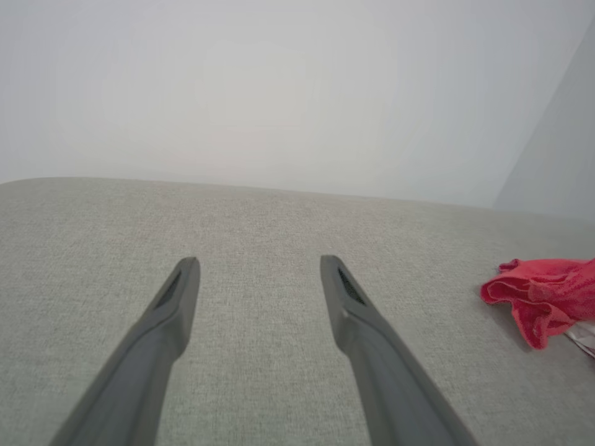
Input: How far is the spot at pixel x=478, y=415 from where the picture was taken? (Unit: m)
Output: 0.208 m.
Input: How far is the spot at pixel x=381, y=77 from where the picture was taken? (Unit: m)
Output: 0.573 m.
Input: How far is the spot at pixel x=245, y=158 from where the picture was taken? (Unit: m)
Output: 0.599 m.
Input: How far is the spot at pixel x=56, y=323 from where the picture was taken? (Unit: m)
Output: 0.201 m.
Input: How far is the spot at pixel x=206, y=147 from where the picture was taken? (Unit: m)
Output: 0.572 m.
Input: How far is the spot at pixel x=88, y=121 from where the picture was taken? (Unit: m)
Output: 0.503 m.
